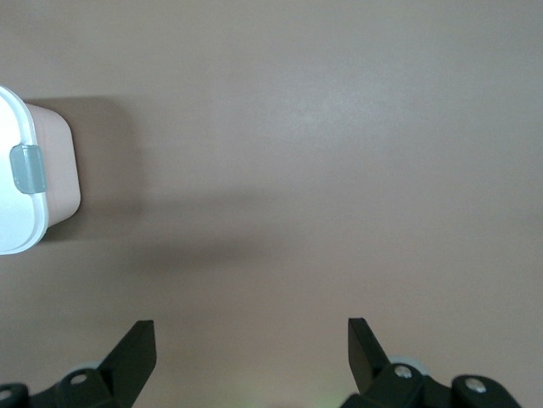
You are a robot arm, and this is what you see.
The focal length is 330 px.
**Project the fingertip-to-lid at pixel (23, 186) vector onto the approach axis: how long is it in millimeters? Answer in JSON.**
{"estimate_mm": 283}

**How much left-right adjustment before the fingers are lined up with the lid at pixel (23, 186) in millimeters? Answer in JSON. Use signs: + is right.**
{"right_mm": -322}

